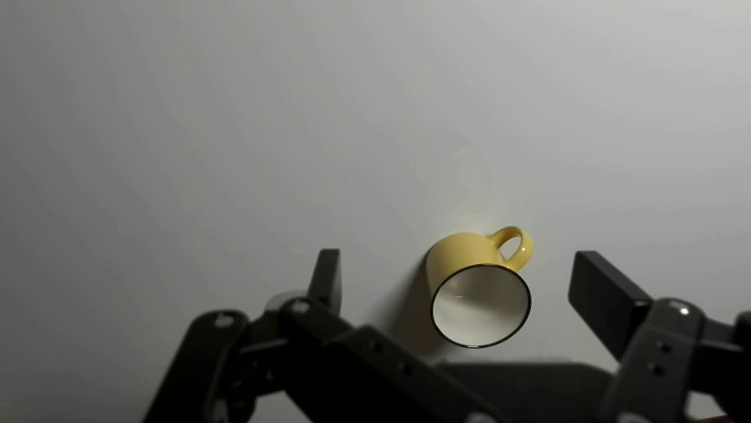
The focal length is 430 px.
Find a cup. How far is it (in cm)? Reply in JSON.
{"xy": [481, 304], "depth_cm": 48.4}
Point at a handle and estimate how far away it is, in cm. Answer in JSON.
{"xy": [509, 232], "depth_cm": 43.9}
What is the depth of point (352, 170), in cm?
44.3
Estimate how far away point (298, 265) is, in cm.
48.5
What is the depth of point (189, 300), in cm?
49.8
